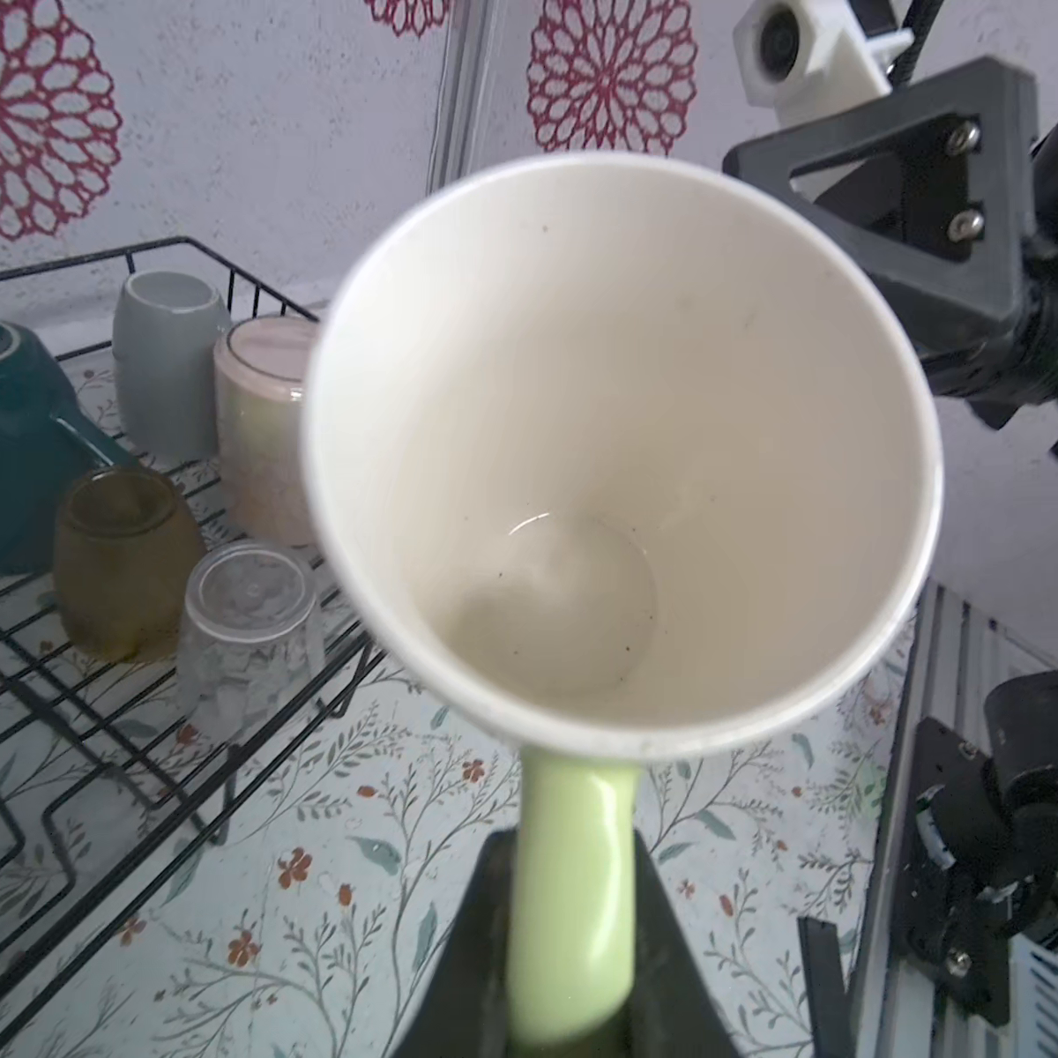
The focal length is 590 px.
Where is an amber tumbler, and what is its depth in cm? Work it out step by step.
Location: (127, 534)
Edges: (122, 661), (135, 466)
Apparent size = √((135 − 122)² + (661 − 466)²) = 195 px
Physical size ≈ 10.1 cm
Depth = focal length × physical size ÷ apparent size = 590 × 10.1 ÷ 195 = 30.6 cm
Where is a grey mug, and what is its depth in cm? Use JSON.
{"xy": [174, 317], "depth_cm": 36.3}
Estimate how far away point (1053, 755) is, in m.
0.342
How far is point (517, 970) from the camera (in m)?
0.063
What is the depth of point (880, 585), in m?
0.072
